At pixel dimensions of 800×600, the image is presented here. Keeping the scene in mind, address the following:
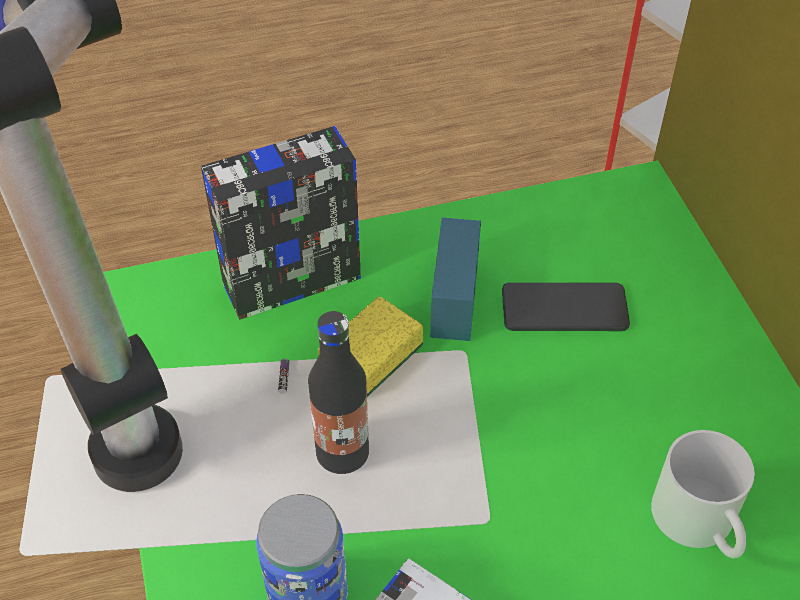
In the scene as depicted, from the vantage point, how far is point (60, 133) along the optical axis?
2711 mm

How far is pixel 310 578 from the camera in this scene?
40.57 inches

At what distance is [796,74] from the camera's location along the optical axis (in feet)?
3.871

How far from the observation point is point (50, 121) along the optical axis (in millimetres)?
2739

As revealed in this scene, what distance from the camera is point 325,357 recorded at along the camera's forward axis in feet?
3.607

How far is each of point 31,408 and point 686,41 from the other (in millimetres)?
1449

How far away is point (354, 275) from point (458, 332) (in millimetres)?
160

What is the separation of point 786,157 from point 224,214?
2.052 ft

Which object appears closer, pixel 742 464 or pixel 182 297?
pixel 742 464

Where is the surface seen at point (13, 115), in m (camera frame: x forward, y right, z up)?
(0.927, -0.322, 0.154)

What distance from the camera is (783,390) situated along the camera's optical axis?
130.9cm

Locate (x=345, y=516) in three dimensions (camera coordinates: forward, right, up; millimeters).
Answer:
(1202, -59, -234)

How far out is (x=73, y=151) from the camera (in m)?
2.670

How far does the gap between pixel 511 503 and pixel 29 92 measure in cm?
65.0

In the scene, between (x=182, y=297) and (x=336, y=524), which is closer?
(x=336, y=524)

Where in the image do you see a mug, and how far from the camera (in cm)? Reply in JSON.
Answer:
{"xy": [708, 479], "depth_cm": 122.4}

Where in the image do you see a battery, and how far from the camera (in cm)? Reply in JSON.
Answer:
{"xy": [283, 376], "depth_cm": 130.8}

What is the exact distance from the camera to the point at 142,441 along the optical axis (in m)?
1.191

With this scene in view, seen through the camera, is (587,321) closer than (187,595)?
No
